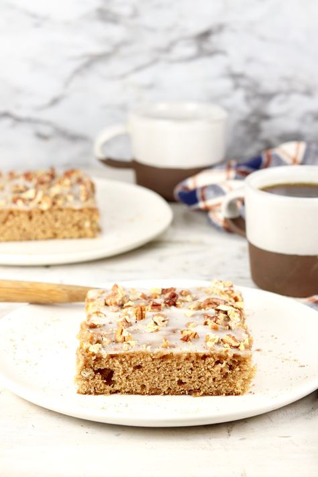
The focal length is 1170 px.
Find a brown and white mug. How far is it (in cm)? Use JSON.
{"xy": [169, 142], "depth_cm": 98.0}
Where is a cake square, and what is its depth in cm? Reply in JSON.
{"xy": [164, 342], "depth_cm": 67.9}
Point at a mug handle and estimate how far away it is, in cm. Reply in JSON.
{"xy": [234, 211], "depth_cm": 87.2}
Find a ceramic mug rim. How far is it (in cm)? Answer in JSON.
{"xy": [186, 106], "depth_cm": 103.6}
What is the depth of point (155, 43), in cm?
108.1
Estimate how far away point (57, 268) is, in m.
0.869
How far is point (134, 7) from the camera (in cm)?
106.5
